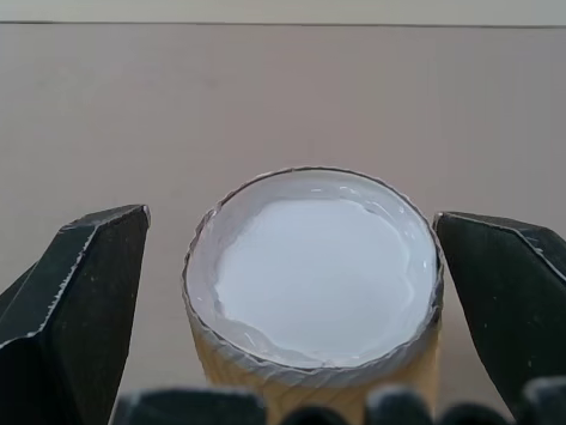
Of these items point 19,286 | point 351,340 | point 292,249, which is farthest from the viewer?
point 292,249

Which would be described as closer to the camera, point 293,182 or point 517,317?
point 517,317

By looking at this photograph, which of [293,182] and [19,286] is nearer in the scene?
[19,286]

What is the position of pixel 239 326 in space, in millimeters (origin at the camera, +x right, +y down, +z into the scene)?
(-8, 22, 92)

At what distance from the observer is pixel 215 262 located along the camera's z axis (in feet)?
0.342

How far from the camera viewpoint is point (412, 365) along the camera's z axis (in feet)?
0.277

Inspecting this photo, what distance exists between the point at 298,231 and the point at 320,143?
0.145 metres

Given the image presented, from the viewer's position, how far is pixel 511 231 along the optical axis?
0.078 meters

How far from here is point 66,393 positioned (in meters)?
0.061

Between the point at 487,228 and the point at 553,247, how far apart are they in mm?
13

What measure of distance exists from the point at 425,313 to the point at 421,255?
15 mm

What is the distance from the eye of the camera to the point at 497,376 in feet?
0.276

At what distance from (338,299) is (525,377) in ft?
0.114

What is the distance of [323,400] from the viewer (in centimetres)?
7.9

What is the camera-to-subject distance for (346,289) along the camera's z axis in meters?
0.098

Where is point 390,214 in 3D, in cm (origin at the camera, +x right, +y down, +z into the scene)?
(2.5, 0.0, 11.0)

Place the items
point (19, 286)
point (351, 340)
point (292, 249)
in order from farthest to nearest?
point (292, 249) > point (351, 340) > point (19, 286)

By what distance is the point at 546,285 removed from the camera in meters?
0.070

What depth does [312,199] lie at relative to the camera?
0.378 feet

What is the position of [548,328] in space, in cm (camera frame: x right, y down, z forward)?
(3.8, 1.6, 7.0)

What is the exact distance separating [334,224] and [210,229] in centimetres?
2.9
